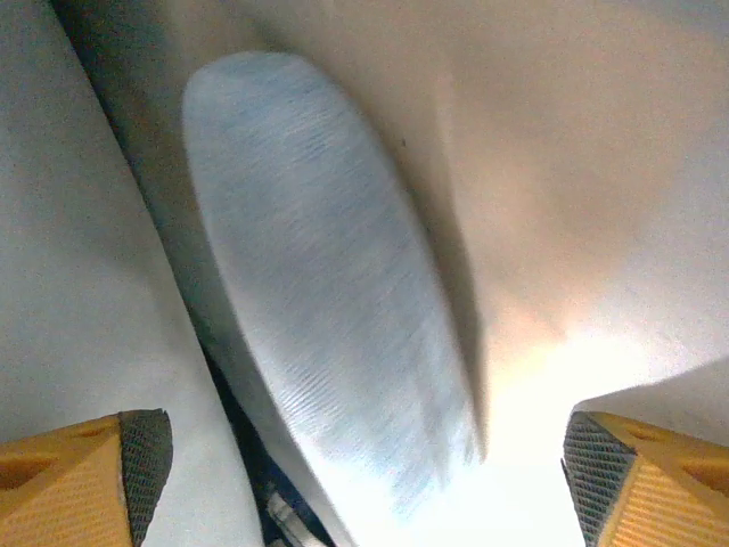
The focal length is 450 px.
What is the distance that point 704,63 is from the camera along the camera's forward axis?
54mm

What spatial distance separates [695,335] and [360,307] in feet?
0.184

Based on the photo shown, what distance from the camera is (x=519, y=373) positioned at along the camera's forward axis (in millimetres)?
98

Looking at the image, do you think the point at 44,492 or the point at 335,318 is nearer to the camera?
the point at 44,492

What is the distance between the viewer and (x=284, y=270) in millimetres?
87

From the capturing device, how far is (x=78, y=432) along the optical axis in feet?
0.262

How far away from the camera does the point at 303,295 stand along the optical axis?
0.088 meters

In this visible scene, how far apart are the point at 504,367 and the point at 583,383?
18 mm

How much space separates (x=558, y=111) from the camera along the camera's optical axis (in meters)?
0.068

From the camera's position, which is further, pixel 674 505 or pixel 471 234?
pixel 471 234

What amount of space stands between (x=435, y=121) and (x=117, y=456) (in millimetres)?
83

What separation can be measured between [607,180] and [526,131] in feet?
0.049

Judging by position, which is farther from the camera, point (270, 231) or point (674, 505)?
point (270, 231)

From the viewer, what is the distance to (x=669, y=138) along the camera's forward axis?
6.0 cm

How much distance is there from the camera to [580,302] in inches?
3.17

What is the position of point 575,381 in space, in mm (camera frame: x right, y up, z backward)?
(43, -22, -89)

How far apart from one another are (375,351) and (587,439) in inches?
1.72

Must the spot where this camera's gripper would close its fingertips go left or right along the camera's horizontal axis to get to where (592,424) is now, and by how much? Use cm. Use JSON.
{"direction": "right", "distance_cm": 4.3}

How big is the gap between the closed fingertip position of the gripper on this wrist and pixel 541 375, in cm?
3.9

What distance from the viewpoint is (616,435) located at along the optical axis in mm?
78

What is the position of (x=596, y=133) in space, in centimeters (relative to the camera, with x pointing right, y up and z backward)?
(3.5, 2.0, -6.6)

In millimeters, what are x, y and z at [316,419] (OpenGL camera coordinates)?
(-9, -31, -92)

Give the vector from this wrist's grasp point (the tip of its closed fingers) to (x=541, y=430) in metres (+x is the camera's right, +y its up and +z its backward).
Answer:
(0.040, -0.002, -0.008)

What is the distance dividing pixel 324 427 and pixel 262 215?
0.045m
